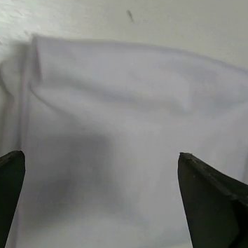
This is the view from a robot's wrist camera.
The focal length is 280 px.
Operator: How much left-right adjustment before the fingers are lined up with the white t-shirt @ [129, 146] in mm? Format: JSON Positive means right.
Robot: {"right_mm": 24}
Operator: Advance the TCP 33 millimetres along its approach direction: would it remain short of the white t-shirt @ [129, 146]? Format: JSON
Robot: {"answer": true}
